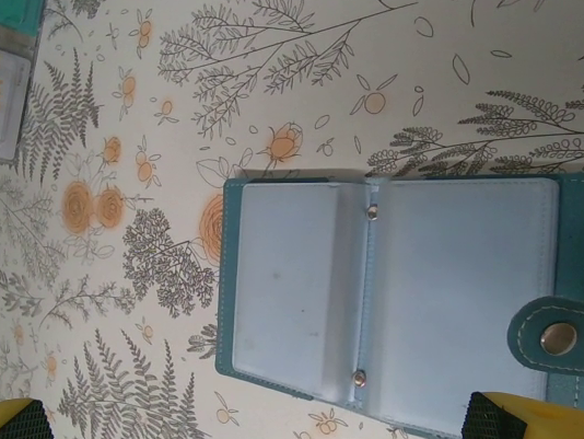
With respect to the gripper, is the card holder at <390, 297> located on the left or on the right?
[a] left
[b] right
[b]
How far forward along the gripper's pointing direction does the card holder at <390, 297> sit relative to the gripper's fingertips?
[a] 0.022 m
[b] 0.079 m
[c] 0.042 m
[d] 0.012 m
[b]
